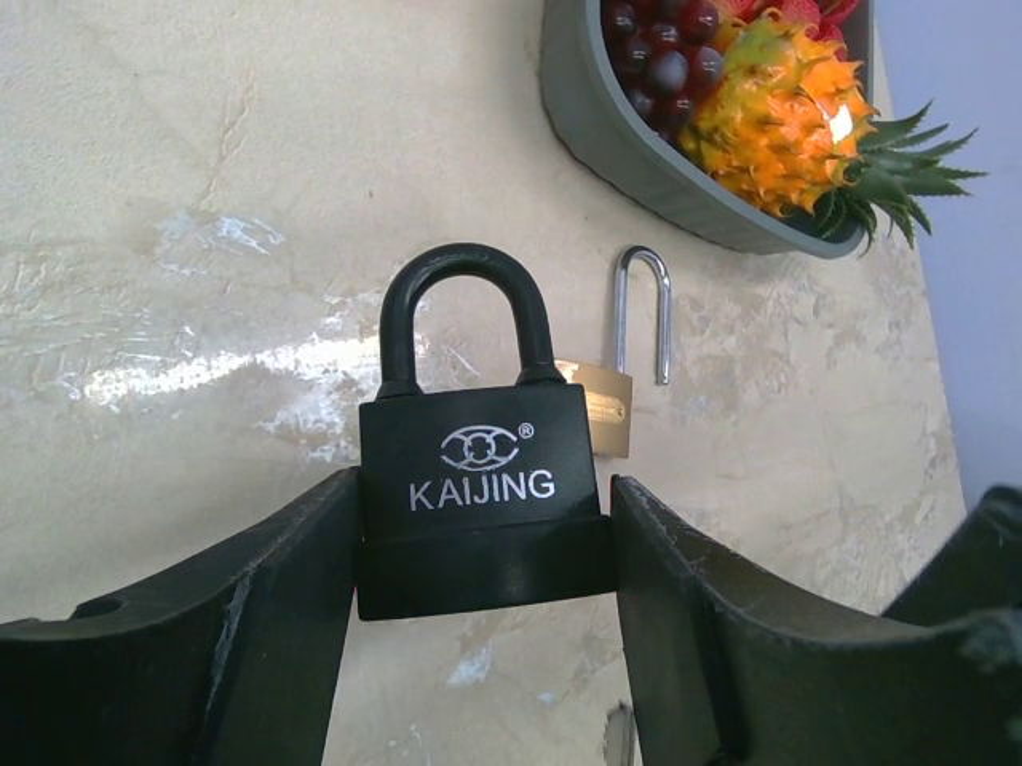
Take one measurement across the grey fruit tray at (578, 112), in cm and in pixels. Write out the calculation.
True size ≈ 18.8 cm
Edge pixels: (543, 40), (785, 251)
Apparent size = sqrt((785 - 543)^2 + (251 - 40)^2) = 321 px
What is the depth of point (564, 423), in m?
0.141
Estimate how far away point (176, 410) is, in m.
0.224
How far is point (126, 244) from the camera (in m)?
0.220
